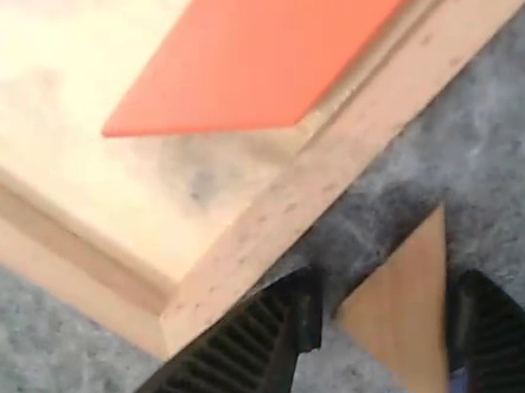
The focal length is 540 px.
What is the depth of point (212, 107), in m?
0.093
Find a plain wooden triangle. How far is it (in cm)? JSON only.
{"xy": [399, 314], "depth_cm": 11.5}
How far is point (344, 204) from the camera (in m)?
0.112
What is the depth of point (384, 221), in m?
0.115
